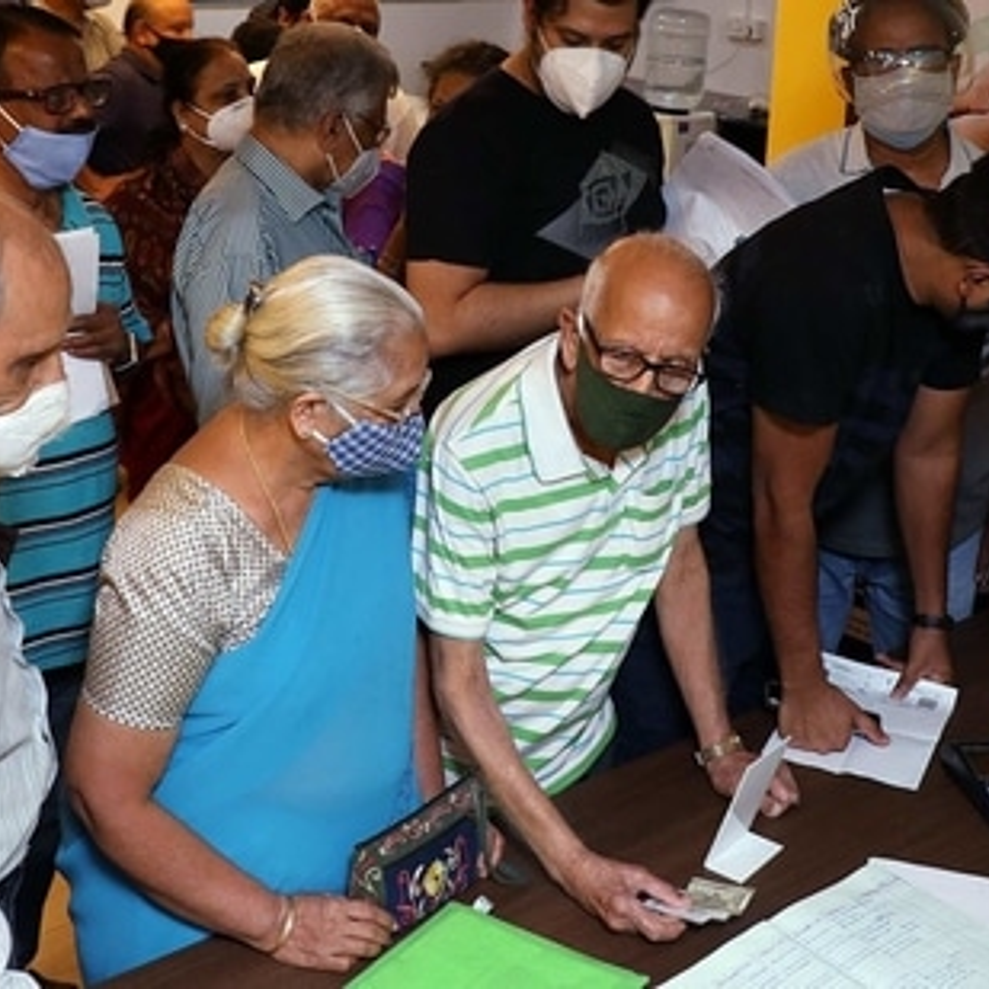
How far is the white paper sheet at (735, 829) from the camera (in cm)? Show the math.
Edge pixels: (786, 742), (726, 880)
Actual size: about 18.1 cm
Apparent size = sqrt((786 - 726)^2 + (880 - 742)^2) = 150 px
Focal length: about 1670 px
Distance from the camera = focal length * actual size / apparent size = 1670 * 18.1 / 150 = 201.5 cm
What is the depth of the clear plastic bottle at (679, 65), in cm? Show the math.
Edge pixels: (678, 7), (668, 110)
Actual size: about 24.0 cm
Apparent size = sqrt((678 - 668)^2 + (110 - 7)^2) = 103 px
Distance from the camera = focal length * actual size / apparent size = 1670 * 24.0 / 103 = 389.1 cm
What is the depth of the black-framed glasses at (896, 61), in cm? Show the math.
Edge pixels: (852, 64), (953, 57)
Actual size: about 18.2 cm
Apparent size = sqrt((953 - 852)^2 + (64 - 57)^2) = 101 px
Distance from the camera = focal length * actual size / apparent size = 1670 * 18.2 / 101 = 300.9 cm
